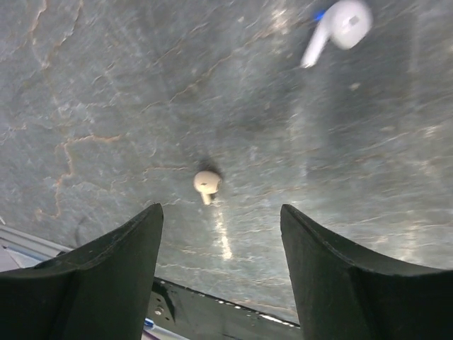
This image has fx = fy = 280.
Query: The arm nudges the white earbud at (347, 21) directly toward the small pale stemmed plastic earbud at (207, 180). In which image direction does the white earbud at (347, 21) move, left or right?
Result: left
Query: Going straight to the small pale stemmed plastic earbud at (207, 180) from the white earbud at (347, 21), does the wrist move toward the image's left or right side?
Result: left
Query: In a depth visualization where nearer surfaces are drawn brighter, which would appear brighter, the small pale stemmed plastic earbud at (207, 180) or the white earbud at (347, 21)?
Result: the white earbud
